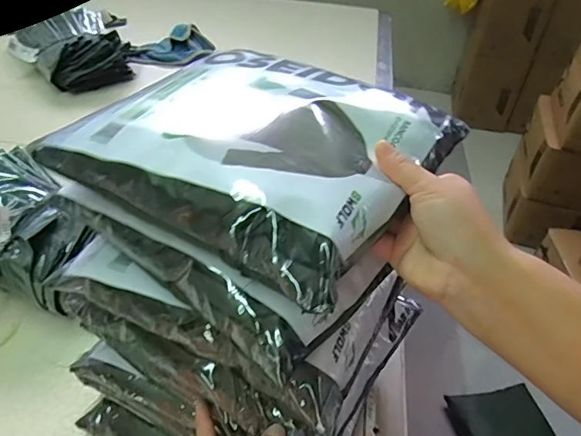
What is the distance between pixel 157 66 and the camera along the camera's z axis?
1335 millimetres

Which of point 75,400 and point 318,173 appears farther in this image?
point 75,400

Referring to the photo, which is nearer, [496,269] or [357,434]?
[496,269]

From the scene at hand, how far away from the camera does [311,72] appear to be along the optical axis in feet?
1.37

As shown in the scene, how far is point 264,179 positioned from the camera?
0.30 m

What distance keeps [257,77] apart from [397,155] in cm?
15.7

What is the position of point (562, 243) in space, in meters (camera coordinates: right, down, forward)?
(1.083, 0.103, 1.825)

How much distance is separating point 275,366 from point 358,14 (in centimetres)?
184.1

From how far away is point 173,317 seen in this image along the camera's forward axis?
0.37m

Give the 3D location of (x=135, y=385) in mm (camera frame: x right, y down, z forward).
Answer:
(-158, 170, 465)

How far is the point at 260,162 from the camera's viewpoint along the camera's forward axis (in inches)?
12.13

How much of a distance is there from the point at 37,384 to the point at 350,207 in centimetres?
52.4

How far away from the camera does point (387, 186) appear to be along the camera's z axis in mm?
319

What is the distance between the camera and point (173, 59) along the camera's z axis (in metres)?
1.39

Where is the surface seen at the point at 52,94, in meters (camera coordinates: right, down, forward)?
(-0.614, -0.318, 1.178)

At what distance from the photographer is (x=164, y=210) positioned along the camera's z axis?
31.4 cm

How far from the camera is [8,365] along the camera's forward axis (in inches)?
24.16

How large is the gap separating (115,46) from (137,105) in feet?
3.22

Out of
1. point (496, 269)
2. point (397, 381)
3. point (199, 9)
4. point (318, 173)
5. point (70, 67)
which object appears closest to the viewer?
point (496, 269)

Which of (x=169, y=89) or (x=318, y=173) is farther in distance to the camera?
(x=169, y=89)

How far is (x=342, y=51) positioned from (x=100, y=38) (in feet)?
3.64

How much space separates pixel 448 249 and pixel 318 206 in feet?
0.28

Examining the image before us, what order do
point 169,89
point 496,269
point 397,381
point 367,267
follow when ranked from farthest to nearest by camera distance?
point 397,381, point 169,89, point 367,267, point 496,269
